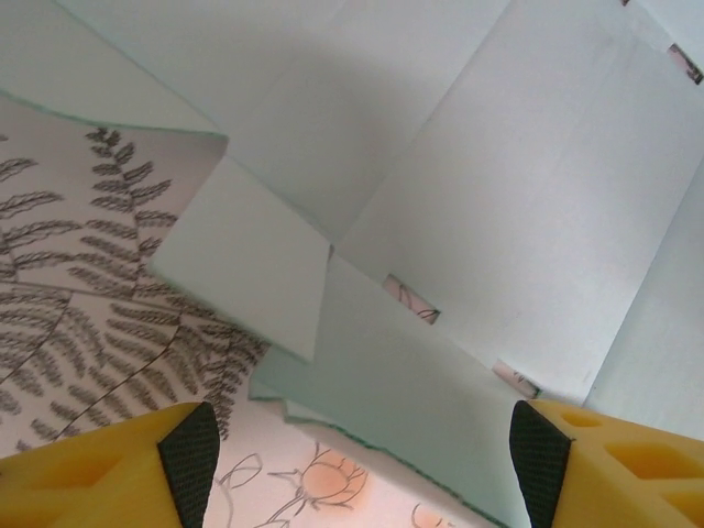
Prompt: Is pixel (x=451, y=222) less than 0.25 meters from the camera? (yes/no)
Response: yes

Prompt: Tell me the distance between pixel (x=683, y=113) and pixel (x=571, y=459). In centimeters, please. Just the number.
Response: 16.7

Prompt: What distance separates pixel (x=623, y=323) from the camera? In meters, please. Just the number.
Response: 0.154

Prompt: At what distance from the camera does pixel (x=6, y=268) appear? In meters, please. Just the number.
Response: 0.098

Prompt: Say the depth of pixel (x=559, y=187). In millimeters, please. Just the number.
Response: 149

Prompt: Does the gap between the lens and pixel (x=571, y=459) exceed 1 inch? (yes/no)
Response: yes

